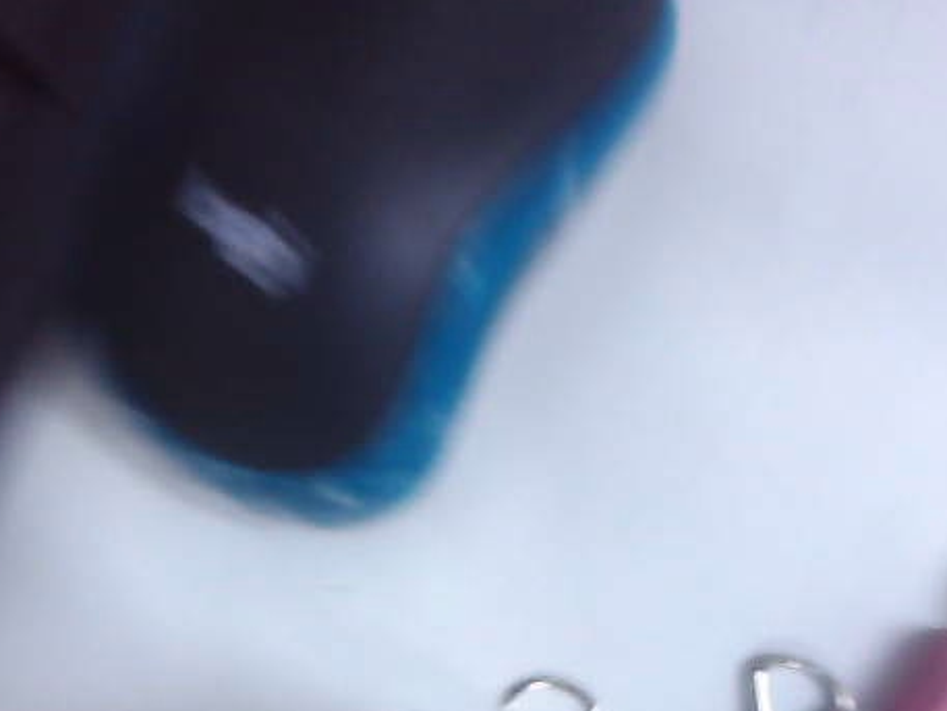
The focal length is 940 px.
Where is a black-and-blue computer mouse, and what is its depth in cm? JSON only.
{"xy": [334, 181], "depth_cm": 10.4}
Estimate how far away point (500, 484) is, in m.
0.143
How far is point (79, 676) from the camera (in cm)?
15.1
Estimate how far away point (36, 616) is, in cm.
15.0
